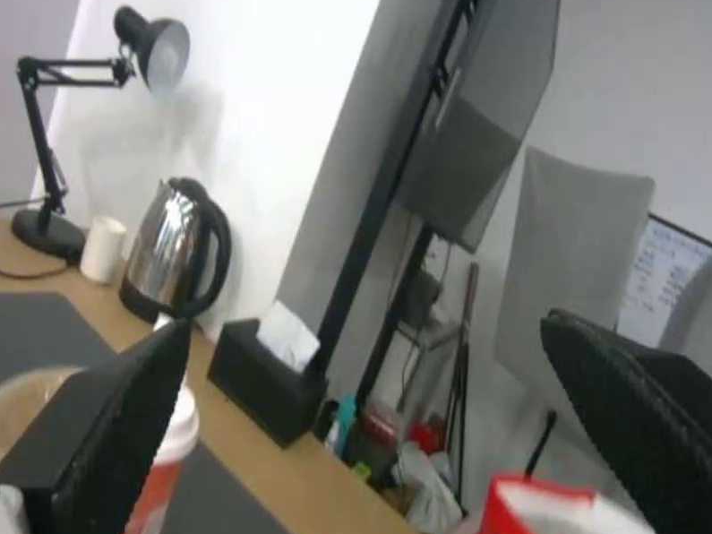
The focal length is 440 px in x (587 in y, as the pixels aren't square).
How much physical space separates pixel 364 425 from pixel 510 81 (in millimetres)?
886

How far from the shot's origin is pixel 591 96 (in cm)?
291.6

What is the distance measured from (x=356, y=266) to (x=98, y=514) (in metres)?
0.93

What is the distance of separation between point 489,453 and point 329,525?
2.99 metres

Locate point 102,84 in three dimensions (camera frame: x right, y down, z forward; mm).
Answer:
(-536, -289, 889)

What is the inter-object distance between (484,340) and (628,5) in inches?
73.39

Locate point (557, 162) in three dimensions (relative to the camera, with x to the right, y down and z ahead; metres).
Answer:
(0.765, -0.298, 1.706)

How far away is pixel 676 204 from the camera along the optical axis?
270.2cm

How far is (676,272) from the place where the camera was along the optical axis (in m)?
2.46

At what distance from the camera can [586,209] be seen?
1594 mm

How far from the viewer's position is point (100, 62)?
2.891 ft

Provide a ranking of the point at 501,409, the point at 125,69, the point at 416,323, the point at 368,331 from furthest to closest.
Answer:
1. the point at 501,409
2. the point at 416,323
3. the point at 368,331
4. the point at 125,69

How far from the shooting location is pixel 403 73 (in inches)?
41.77

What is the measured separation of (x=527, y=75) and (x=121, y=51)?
3.514 feet

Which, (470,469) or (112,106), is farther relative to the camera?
(470,469)

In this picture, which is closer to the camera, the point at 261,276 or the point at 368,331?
the point at 261,276

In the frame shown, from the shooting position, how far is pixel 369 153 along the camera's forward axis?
1.06m

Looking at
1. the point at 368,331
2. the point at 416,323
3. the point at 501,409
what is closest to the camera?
the point at 368,331

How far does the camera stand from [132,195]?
1110mm

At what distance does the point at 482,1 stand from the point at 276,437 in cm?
70.9

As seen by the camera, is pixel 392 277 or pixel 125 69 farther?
pixel 392 277

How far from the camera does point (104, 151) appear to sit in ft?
3.78

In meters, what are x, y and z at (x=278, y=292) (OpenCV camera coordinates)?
(-0.172, 0.042, 0.957)
